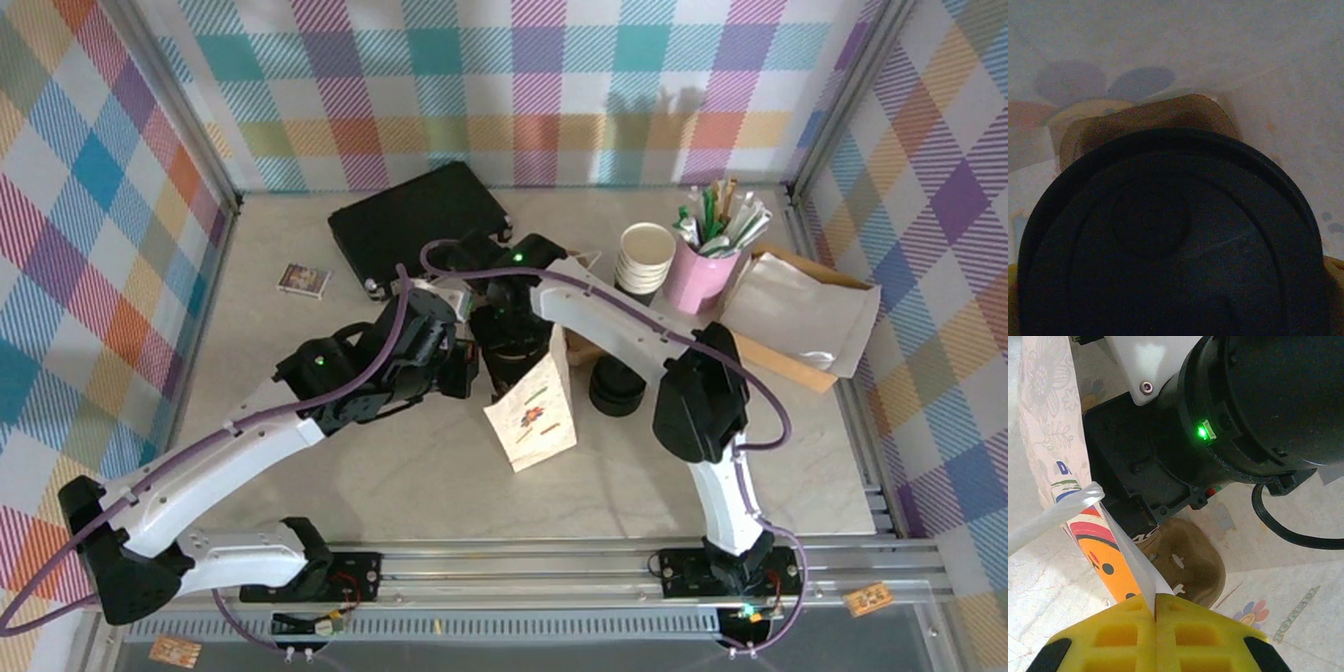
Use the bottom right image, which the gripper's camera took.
Pixel <1081, 631> — depth? Reply in plain English. Answer: Pixel <1081, 631> has a depth from the camera of 65 millimetres.
Pixel <1071, 609> — depth? Reply in plain English. Answer: Pixel <1071, 609> has a depth from the camera of 288 millimetres.
Pixel <1249, 630> — depth? Reply in plain English. Answer: Pixel <1249, 630> has a depth from the camera of 68 millimetres.
Pixel <1025, 645> — depth? Reply in plain English. Answer: Pixel <1025, 645> has a depth from the camera of 263 millimetres.
Pixel <1145, 525> — depth? Reply in plain English. Answer: Pixel <1145, 525> has a depth from the camera of 139 millimetres.
Pixel <1154, 363> — depth? Reply in plain English. Answer: Pixel <1154, 363> has a depth from the camera of 123 millimetres.
Quick sanity check: pixel <1032, 483> more than 700 millimetres out from the camera? Answer: no
